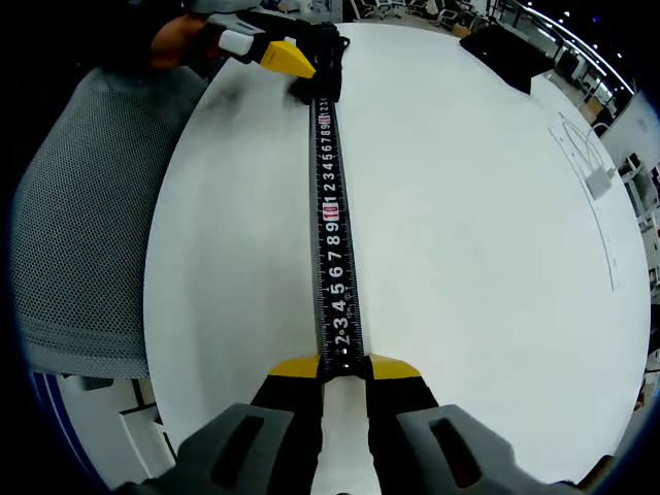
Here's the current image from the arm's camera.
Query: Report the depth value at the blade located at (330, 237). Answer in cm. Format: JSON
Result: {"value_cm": 13.1}
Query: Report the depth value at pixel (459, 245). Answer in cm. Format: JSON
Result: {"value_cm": 14.5}
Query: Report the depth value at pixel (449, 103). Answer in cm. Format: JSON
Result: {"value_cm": 19.7}
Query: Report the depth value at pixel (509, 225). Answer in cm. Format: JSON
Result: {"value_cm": 14.9}
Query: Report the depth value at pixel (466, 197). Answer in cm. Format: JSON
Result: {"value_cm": 15.6}
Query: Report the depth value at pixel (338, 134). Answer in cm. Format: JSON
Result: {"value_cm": 16.2}
